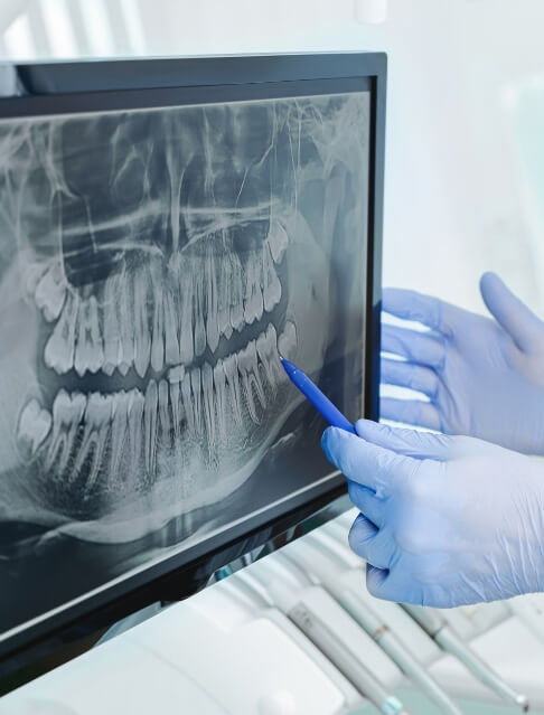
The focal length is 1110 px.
### For my lab report, what is the width of the blue pen @ (317,397)?
About 0.8 cm

### How far back from the lens is the blue pen @ (317,397)?
About 59.9 cm

